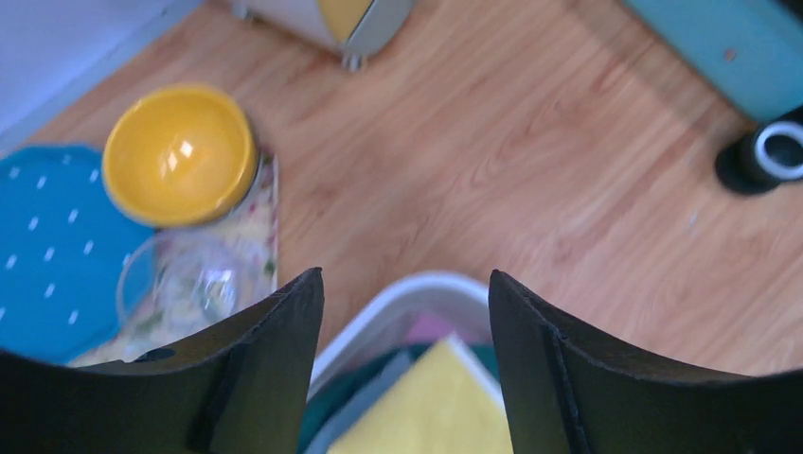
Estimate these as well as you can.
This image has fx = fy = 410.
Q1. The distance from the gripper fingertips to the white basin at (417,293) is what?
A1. 150 mm

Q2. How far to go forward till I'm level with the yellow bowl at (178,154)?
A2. 179 mm

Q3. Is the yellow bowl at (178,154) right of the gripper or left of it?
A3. Left

